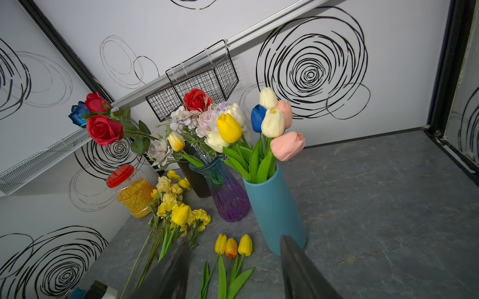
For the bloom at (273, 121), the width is 3.1 cm.
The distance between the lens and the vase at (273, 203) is 30.8 cm.
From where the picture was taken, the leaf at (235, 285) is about 37.3 cm away.
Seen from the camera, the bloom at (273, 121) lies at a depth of 23.8 cm.
